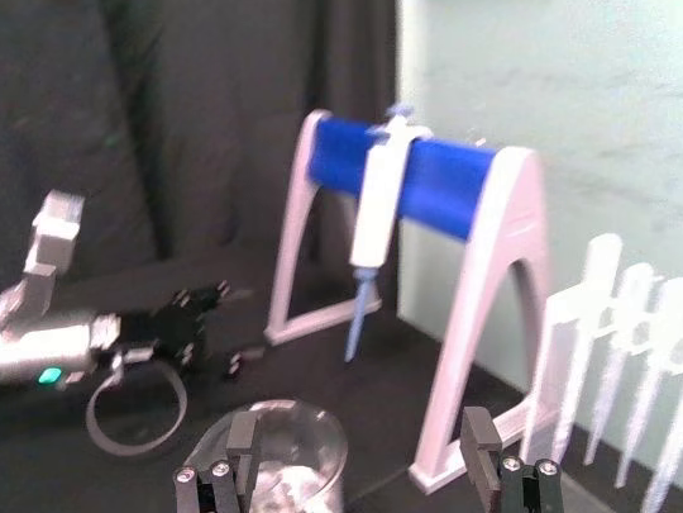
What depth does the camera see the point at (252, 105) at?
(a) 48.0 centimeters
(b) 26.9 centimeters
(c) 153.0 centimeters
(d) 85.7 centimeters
(d)
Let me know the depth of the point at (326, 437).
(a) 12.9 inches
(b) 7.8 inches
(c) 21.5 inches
(a)
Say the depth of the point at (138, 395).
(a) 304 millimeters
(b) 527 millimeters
(b)
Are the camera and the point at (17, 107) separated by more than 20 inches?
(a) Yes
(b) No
(a)
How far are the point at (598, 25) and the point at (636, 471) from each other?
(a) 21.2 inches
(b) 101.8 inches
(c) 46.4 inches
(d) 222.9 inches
(a)
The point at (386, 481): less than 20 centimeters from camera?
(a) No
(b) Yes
(a)
